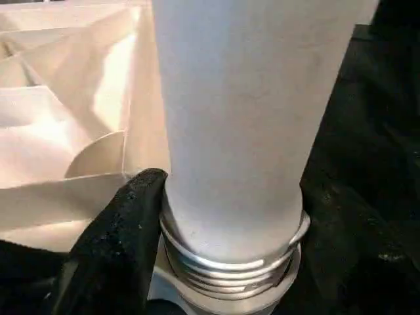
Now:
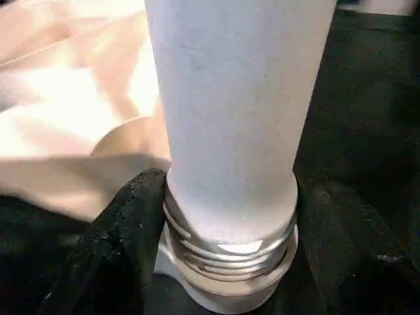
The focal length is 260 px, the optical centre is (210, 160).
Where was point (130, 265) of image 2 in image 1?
on the gripper
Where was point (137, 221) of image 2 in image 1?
on the gripper
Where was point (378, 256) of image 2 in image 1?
on the gripper
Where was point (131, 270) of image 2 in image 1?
on the gripper
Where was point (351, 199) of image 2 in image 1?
on the gripper
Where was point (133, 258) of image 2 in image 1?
on the gripper
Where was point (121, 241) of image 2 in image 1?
on the gripper
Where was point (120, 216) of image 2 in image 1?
on the gripper
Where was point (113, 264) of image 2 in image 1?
on the gripper
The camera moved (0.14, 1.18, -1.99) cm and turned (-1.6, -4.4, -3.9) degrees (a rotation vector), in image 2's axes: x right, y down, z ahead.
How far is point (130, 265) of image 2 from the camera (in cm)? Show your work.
In image 1: it moves with the camera, so can't triangulate
Estimated depth ≈ 7.0 cm
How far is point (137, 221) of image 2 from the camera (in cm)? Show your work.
In image 1: it moves with the camera, so can't triangulate
Estimated depth ≈ 7.4 cm
